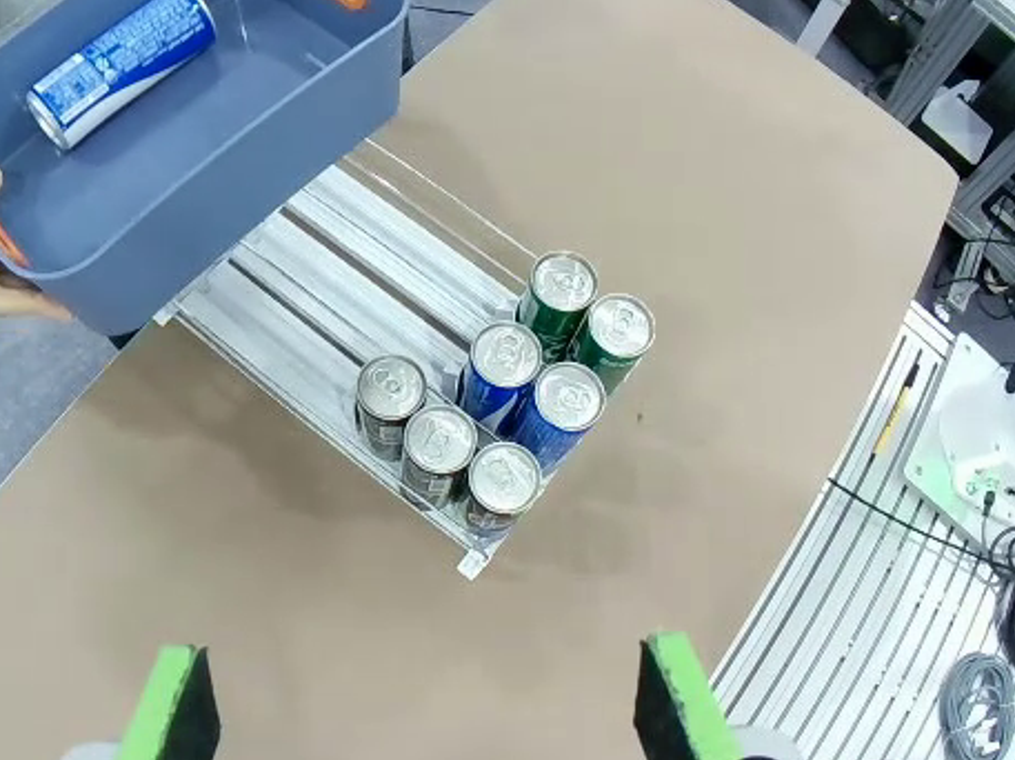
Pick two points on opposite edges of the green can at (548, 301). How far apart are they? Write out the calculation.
Physical span ≈ 4.5 cm
Edges: (529, 292), (583, 318)
Span in the image = √((583 - 529)² + (318 - 292)²) = 60 px
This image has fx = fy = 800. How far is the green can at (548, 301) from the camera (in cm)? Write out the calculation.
Depth = focal length × physical span / span in the image = 800 × 4.5 / 60 = 60.0 cm
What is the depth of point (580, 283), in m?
0.589
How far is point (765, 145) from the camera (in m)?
0.821
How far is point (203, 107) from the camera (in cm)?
54.0
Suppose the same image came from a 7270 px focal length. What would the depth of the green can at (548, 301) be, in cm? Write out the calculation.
Depth = focal length × physical span / span in the image = 7270 × 4.5 / 60 = 545.2 cm
